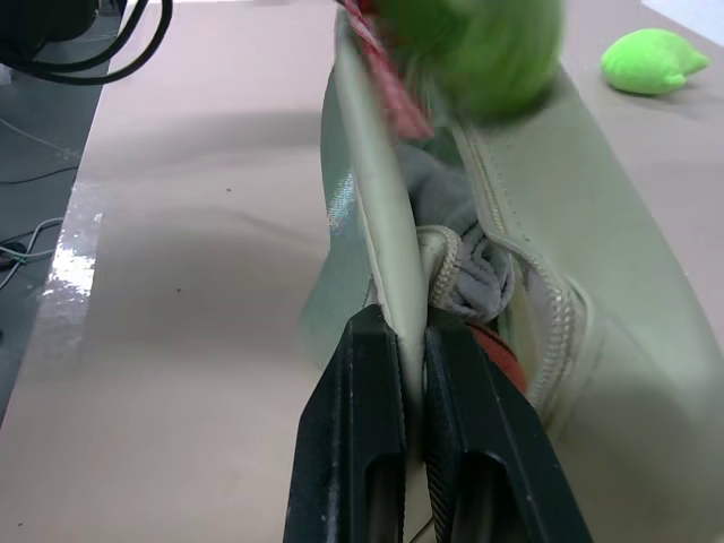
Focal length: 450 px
I wonder if the surface at (640, 338) is further away from the camera than the surface at (248, 466). Return a boolean.
=> False
I wonder if the surface at (189, 407) is further away from the camera than the surface at (218, 224). Return a boolean.
=> False
I wonder if the surface at (139, 164) is further away from the camera than the surface at (351, 118). Return a boolean.
=> True
